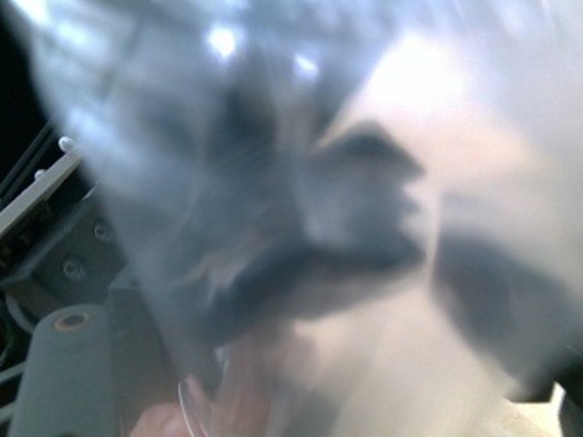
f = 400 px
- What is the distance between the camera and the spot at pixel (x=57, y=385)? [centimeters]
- 5.3 cm
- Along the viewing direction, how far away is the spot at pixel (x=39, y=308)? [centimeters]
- 13.7 cm
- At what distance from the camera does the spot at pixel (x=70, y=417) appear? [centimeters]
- 4.8 cm
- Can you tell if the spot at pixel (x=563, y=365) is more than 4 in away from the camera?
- nope
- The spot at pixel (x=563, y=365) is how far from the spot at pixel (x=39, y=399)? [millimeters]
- 82 mm
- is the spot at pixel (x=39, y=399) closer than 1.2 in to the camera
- nope
